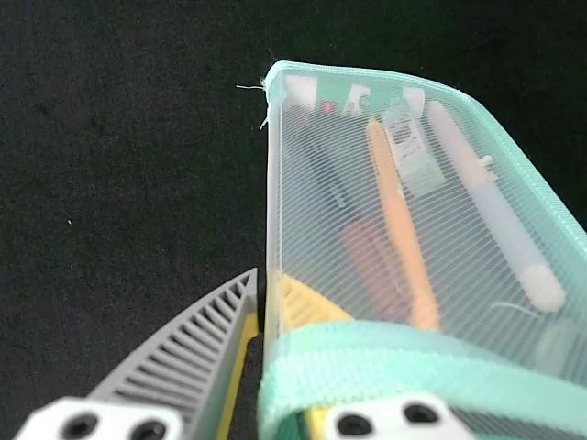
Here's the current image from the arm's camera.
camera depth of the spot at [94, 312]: 27 cm.
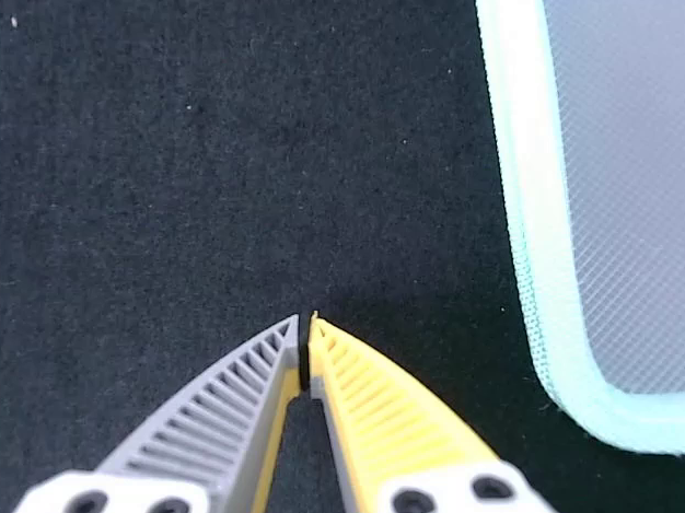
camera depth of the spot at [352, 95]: 14 cm.
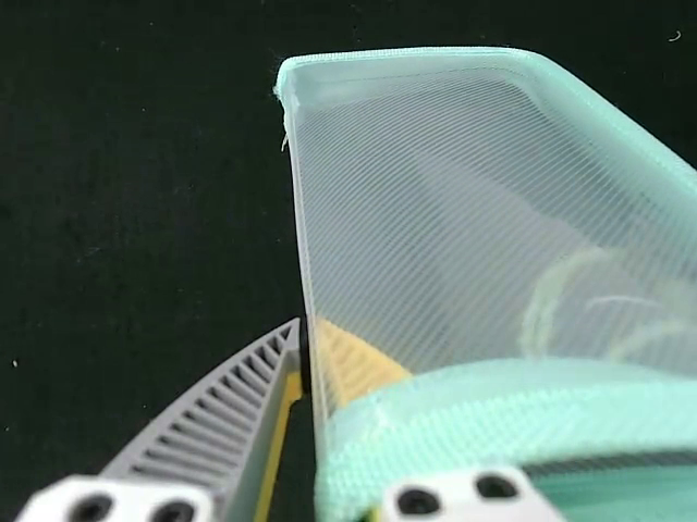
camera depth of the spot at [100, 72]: 21 cm.
